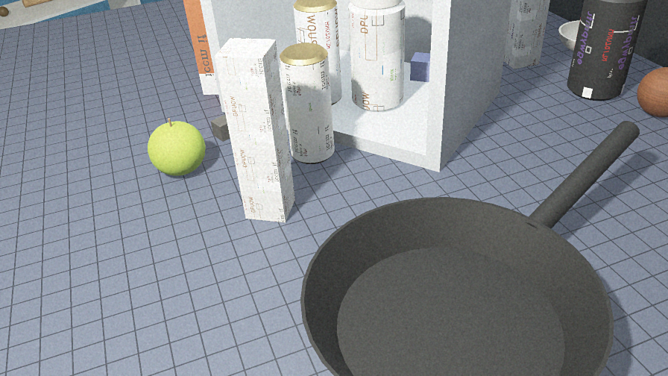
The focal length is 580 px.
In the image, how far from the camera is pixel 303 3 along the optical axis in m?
0.693

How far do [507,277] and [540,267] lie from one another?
0.098 feet

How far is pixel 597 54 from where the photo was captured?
2.390 ft

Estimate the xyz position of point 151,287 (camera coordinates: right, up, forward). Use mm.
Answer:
(-171, -94, 542)

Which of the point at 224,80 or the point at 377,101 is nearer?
the point at 224,80

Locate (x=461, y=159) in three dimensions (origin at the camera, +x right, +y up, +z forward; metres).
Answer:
(0.150, 0.034, 0.680)

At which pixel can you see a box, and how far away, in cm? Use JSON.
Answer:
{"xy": [257, 126], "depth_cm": 53.7}

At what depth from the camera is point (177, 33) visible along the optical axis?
1.041 m

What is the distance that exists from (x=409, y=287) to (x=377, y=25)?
12.40 inches

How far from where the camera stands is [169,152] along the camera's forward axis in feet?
2.117

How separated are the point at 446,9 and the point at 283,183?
0.761ft

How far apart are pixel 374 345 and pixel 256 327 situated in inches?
4.07

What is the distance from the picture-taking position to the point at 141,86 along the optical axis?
881mm

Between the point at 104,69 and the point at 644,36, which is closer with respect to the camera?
the point at 104,69

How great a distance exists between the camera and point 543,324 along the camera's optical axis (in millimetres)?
477

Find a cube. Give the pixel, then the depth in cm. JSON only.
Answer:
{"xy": [221, 128], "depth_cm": 72.9}

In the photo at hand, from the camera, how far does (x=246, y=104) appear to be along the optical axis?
52.5 centimetres

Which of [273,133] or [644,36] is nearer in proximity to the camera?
[273,133]

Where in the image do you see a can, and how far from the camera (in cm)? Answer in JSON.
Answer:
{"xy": [308, 101], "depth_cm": 63.3}

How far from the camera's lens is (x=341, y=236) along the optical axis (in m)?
0.524
